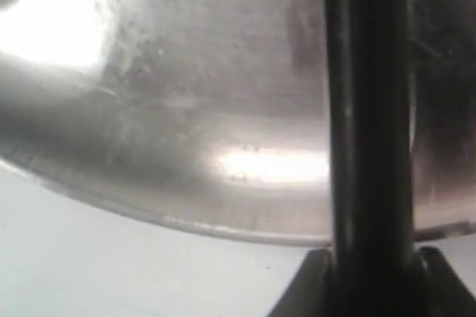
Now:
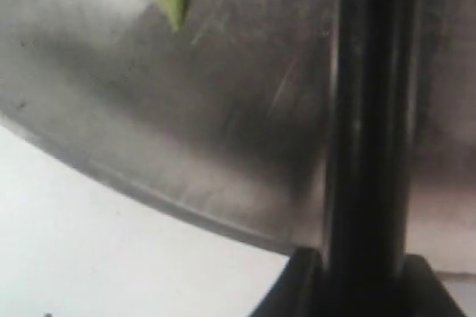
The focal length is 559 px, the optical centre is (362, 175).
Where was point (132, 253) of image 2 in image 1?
out of view
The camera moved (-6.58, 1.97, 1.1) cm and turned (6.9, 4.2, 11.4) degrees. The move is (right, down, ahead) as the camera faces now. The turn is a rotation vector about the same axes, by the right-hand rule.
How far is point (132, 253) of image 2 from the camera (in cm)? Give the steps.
Same point in image 1: out of view, so can't triangulate
Depth by eye ≈ 13.8 cm
